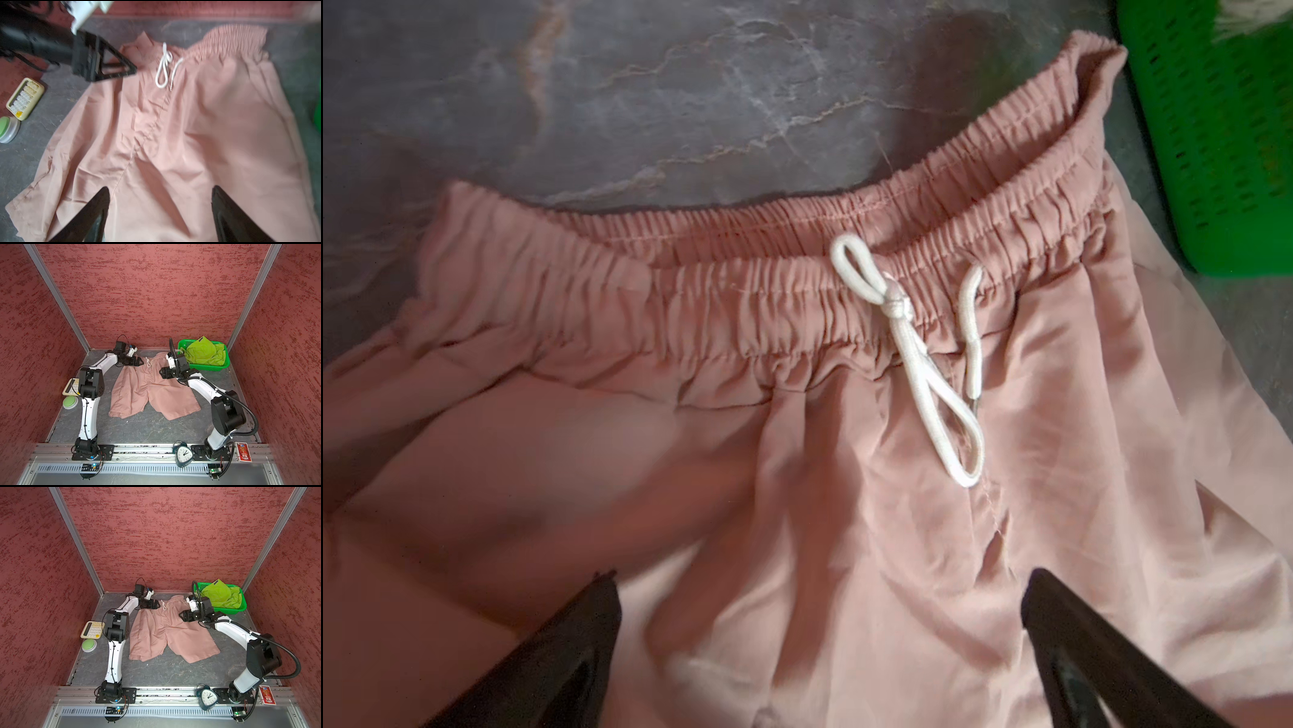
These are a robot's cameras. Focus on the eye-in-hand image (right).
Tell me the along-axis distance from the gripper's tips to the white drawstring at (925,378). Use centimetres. 5.8 cm
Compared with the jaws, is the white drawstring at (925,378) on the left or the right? Right
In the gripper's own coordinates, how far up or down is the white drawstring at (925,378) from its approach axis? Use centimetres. Up: 2.2 cm
